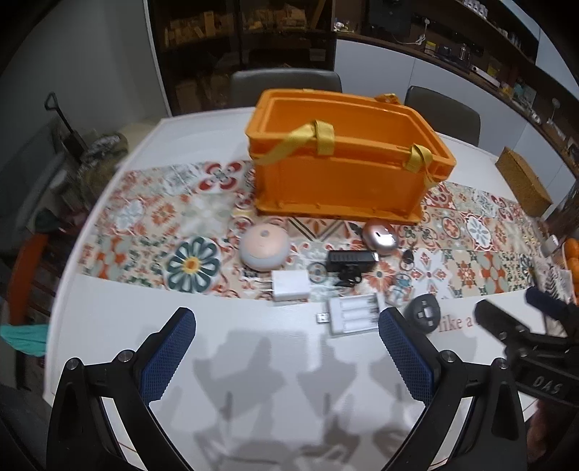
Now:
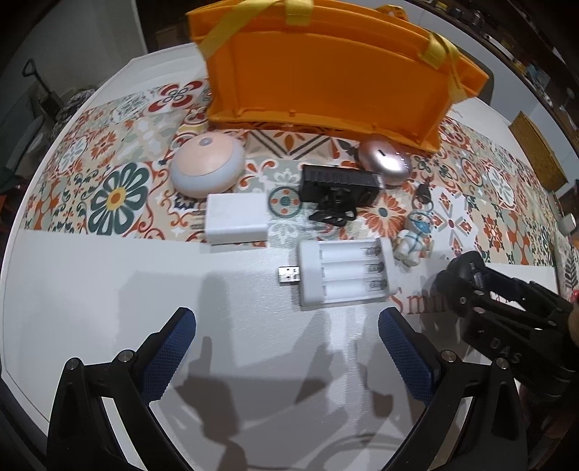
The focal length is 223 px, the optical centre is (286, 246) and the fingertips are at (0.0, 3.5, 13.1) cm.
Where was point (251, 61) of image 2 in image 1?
[291, 173]
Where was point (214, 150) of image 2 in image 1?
[272, 240]
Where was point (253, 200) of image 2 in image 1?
[301, 275]
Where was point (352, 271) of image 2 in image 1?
[360, 314]
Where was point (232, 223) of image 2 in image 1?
[289, 289]
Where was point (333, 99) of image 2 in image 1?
[345, 195]
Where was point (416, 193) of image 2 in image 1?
[403, 257]
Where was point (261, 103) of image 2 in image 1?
[297, 198]
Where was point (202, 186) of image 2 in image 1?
[266, 265]
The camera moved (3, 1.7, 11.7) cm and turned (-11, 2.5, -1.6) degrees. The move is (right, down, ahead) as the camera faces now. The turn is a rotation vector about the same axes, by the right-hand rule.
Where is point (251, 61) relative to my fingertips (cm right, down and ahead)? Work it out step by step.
In image 1: (291, 173)
Lens distortion: too large to triangulate
Depth ≈ 15.1 cm
Right of the camera ≈ -3.2 cm
Down from the camera ≈ -17.1 cm
From the fingertips = (right, down, depth) - fingertips = (-3.2, -17.1, 15.1) - (0.0, 3.5, 13.1) = (-3.2, -20.6, 2.0) cm
Between the fingers? no
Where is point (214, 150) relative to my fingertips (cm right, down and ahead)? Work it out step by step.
In image 1: (272, 240)
Lens distortion: too large to triangulate
Depth ≈ 16.9 cm
Right of the camera ≈ -6.2 cm
Down from the camera ≈ -8.1 cm
From the fingertips = (right, down, depth) - fingertips = (-6.2, -8.1, 16.9) - (0.0, 3.5, 13.1) = (-6.2, -11.6, 3.8) cm
Between the fingers? no
